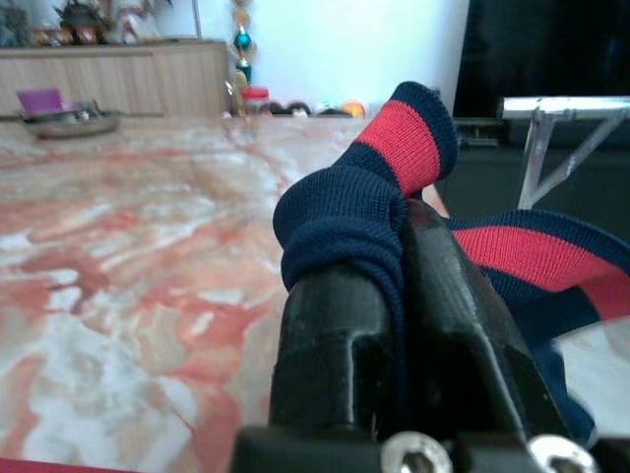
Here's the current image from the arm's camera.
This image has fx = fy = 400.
How far is pixel (128, 412) from where the picture was taken? (Unit: inches)
Answer:
It's about 7.7 inches away.
Find the depth of pixel (507, 223). (Unit: inches)
Answer:
Roughly 3.7 inches from the viewpoint.
How far from the camera would you say pixel (49, 241) is? (Unit: inches)
Answer:
Roughly 14.2 inches.
Compared with pixel (194, 168), is pixel (63, 435) farther from the camera? True or false?
Answer:
false
Which has the lower depth value, pixel (220, 429) or pixel (220, 373)?
Answer:
Pixel (220, 429).
I'd like to know the distance between pixel (49, 241) and pixel (220, 373). (Unit: inches)
Answer:
9.8 inches or so.
Q: distance between pixel (128, 412) and pixel (507, 223)? (Unit: inches)
Answer:
I'd say 7.7 inches.
